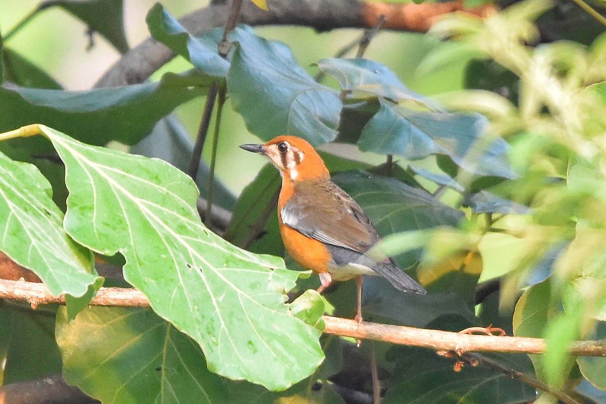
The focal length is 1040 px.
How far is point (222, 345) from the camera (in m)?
0.642
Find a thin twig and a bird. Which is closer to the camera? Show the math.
Thin twig: at (214, 157), depth ~ 88.3 cm
Bird: at (325, 221), depth ~ 97.4 cm
Depths: 88.3 < 97.4
Closer to the camera: thin twig
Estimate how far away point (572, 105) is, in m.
0.478
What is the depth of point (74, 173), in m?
0.650
